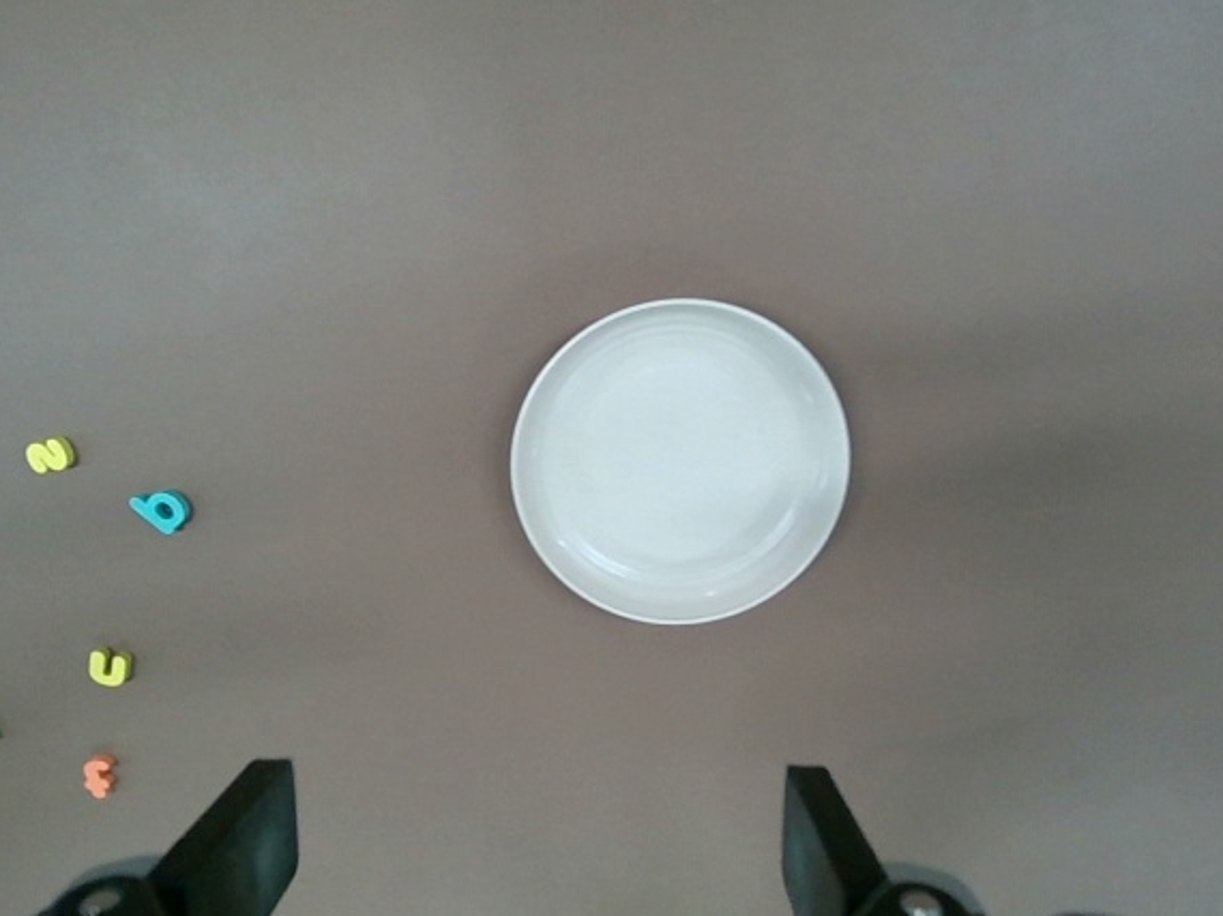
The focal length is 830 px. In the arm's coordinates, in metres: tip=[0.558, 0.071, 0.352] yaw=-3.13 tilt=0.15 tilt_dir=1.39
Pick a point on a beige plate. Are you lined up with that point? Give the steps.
Beige plate: pixel (681, 458)
Spot straight below the gripper: (594, 432)
Gap right in the image ≈ 0.052 m
Gap up in the image ≈ -0.017 m
Image right, in the arm's axes = (cos(yaw), sin(yaw)) = (cos(-3.13), sin(-3.13)) = (-1.000, -0.012)
Image up, in the arm's axes = (-sin(yaw), cos(yaw)) = (0.012, -1.000)
Move = gap right · image right + gap up · image up = 0.052 · (-1.000, -0.012) + (-0.017) · (0.012, -1.000) = (-0.052, 0.016) m
Target = tip + move = (0.558, 0.071) + (-0.052, 0.016) = (0.506, 0.087) m
Length of the move = √((-0.052)² + 0.016²) = 0.054 m
Lined up (within 0.02 m)? 0.054 ≥ 0.02, so no
